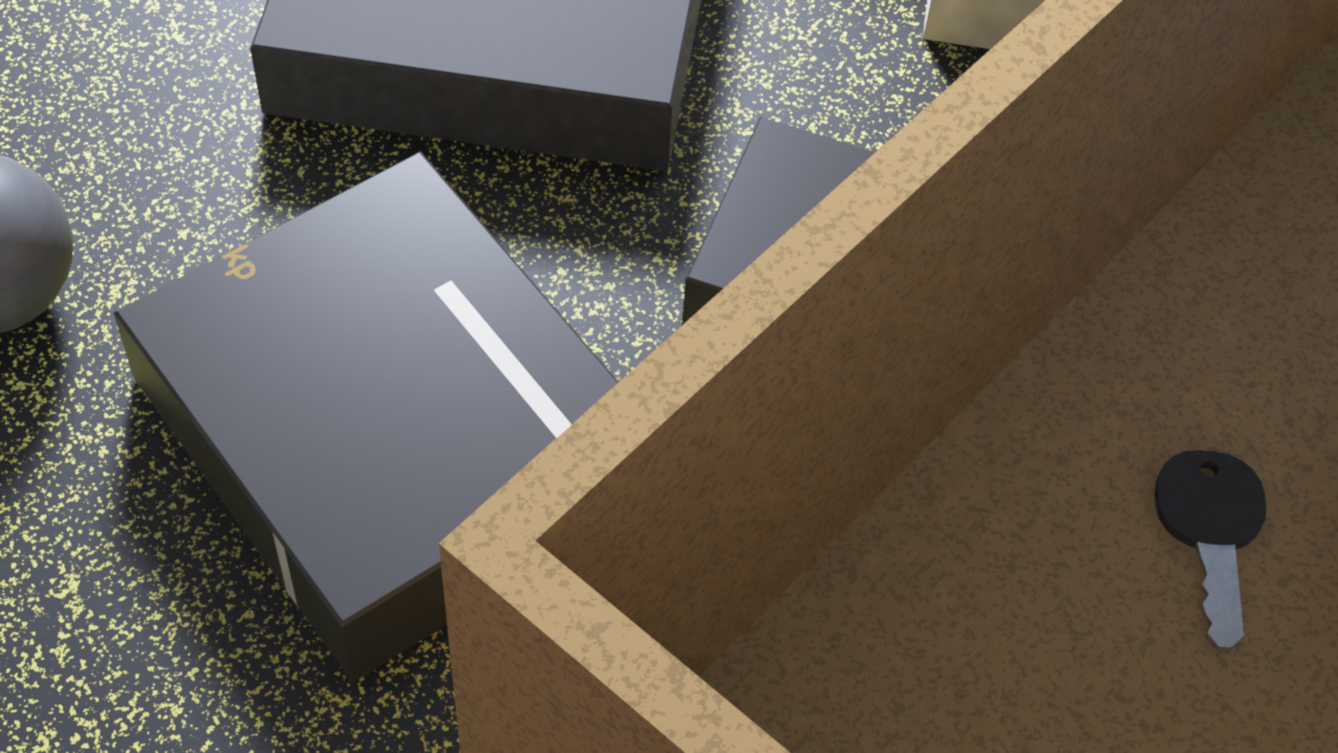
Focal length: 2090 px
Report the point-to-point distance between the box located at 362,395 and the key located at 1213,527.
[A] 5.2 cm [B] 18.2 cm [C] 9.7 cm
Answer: B
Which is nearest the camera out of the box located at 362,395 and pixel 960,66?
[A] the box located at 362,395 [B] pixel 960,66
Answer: A
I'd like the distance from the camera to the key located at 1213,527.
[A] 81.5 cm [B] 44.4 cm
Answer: B
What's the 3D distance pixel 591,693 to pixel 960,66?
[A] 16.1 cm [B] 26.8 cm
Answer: B
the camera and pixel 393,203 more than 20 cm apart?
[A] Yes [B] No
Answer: A
